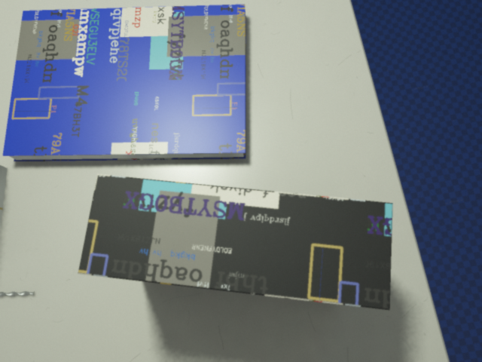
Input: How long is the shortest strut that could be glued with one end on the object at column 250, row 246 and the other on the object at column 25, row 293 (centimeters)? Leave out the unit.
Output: 9.7
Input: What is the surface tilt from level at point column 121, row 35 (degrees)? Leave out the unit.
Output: 0
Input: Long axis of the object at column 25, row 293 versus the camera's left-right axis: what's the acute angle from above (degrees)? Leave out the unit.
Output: 2
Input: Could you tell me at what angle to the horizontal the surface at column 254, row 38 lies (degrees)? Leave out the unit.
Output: 0
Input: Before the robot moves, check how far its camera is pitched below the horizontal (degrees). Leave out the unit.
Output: 76
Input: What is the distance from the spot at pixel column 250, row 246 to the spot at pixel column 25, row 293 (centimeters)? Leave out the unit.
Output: 24.5
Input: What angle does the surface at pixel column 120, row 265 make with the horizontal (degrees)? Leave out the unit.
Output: 0
